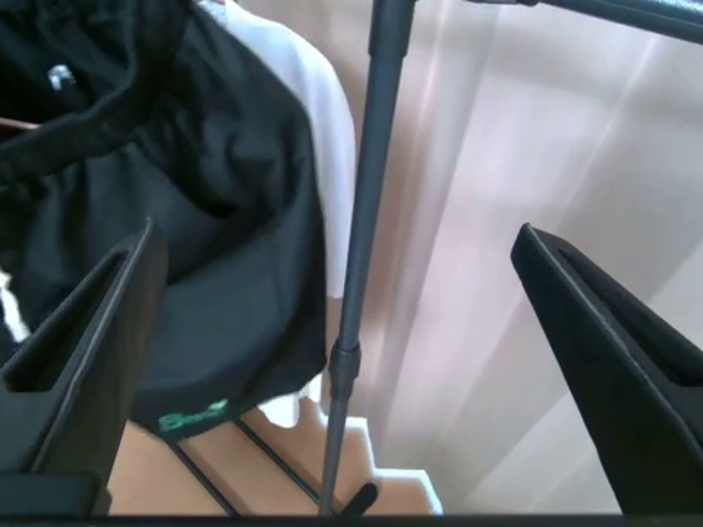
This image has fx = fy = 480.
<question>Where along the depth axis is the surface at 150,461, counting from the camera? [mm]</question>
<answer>1155 mm</answer>
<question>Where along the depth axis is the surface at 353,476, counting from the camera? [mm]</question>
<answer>1209 mm</answer>
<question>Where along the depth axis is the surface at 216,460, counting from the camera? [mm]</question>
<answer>1176 mm</answer>
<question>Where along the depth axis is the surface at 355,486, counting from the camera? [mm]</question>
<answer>1192 mm</answer>
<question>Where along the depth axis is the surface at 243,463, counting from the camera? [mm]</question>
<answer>1177 mm</answer>
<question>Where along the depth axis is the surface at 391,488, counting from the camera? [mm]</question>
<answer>1223 mm</answer>
